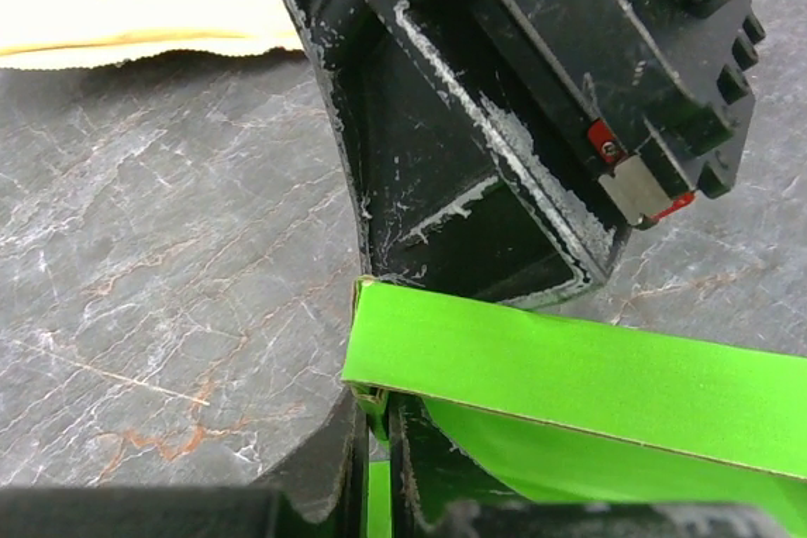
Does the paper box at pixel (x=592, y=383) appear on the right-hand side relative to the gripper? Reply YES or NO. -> YES.
